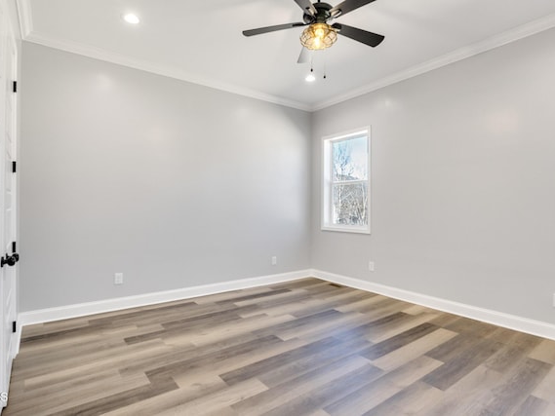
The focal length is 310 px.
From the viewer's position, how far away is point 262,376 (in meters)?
2.16

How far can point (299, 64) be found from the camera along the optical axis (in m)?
3.74

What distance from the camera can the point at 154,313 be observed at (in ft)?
11.1

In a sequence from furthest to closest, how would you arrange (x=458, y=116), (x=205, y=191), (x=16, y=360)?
(x=205, y=191) → (x=458, y=116) → (x=16, y=360)

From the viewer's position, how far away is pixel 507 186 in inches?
123

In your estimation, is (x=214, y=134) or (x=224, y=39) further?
(x=214, y=134)

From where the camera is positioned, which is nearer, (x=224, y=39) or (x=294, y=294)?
(x=224, y=39)

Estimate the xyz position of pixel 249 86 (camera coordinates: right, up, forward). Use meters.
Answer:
(-0.41, 1.73, 4.37)

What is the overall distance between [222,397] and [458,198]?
3104 mm

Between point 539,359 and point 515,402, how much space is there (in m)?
0.80

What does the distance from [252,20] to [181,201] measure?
219 cm

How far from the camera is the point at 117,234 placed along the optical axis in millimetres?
3444

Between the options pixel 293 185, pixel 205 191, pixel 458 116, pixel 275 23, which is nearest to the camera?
pixel 275 23

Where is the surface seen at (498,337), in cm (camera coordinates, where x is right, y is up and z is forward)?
(202, -119, 288)

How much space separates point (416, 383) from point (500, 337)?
133 cm

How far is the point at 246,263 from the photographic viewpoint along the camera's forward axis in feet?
14.7

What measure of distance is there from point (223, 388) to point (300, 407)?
52 cm

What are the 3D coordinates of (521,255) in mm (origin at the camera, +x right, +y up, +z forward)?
(2342, -460, 3042)

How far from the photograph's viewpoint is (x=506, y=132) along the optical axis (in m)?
3.14

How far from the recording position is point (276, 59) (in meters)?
3.60

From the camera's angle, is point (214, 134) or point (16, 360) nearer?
point (16, 360)

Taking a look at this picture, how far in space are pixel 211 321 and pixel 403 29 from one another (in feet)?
11.4

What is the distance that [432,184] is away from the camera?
12.2 ft
